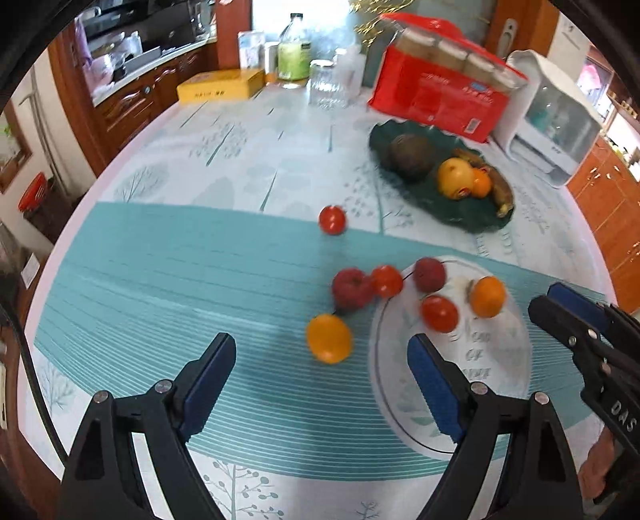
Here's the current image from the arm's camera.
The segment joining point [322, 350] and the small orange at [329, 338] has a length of 1.0 centimeters.
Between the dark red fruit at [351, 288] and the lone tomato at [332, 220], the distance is 7.3 centimeters.
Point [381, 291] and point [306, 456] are 14.4 centimeters apart.
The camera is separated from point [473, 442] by 4.6 centimeters.
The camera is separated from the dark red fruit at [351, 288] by 18.4 centimeters.
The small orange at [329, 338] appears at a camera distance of 16.3 centimeters.
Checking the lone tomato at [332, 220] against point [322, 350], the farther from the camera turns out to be the lone tomato at [332, 220].
